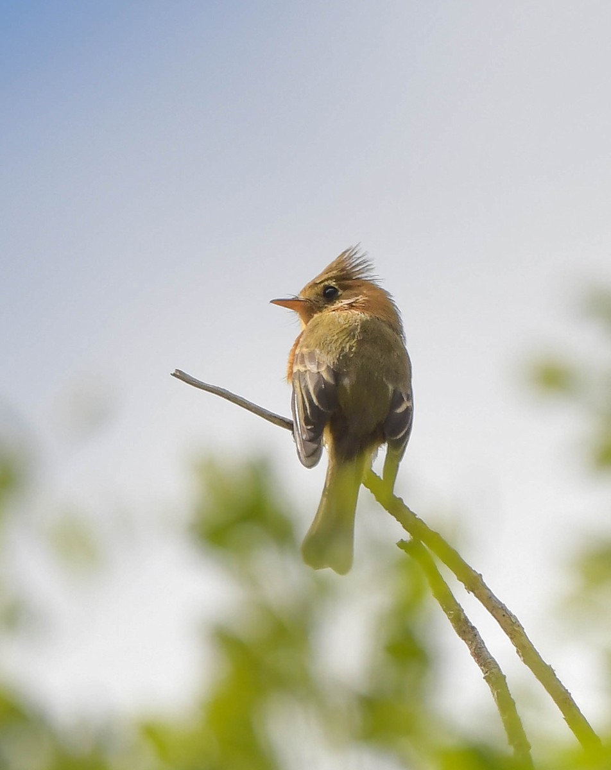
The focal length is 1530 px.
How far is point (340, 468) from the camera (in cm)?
58.6
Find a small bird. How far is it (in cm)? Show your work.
Position in the image: (348, 393)
Edge pixels: (341, 573), (352, 248)
Span in pixels = sqrt((352 - 341)^2 + (573 - 248)^2) = 325 px
True span: about 13.0 cm
Distance from the camera = focal length * true span / span in pixels = 1530 * 13.0 / 325 = 61.2 cm
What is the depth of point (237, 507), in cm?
30.2
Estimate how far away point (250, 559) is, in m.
0.298
